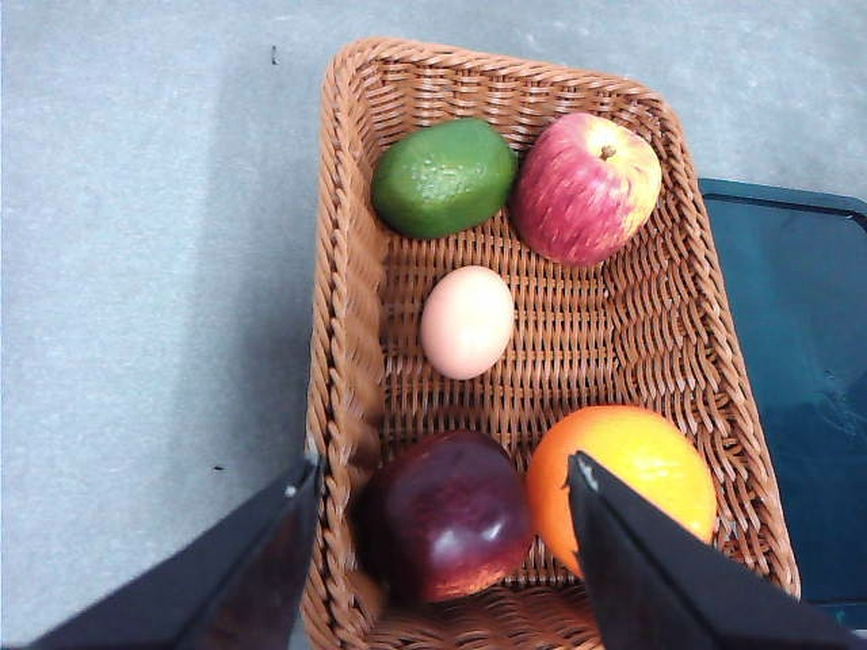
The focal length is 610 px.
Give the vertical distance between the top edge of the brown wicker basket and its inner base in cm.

~5.4 cm

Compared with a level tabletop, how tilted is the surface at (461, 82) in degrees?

~72 degrees

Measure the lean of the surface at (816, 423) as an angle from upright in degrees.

~89 degrees

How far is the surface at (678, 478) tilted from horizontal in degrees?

~3 degrees

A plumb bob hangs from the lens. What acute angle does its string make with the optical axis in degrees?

~27 degrees

